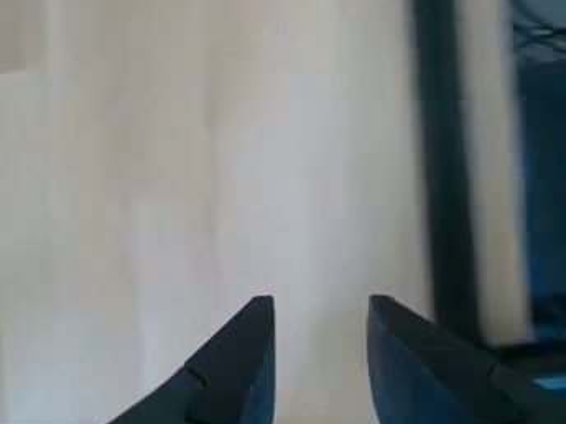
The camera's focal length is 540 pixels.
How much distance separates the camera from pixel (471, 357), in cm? 7.5 cm
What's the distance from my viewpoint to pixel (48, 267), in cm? 29.1 cm
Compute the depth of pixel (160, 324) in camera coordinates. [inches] 10.6 in
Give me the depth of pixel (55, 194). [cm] 29.0 cm
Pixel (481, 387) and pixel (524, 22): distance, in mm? 1081 mm
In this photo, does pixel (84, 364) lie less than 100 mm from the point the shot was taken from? no
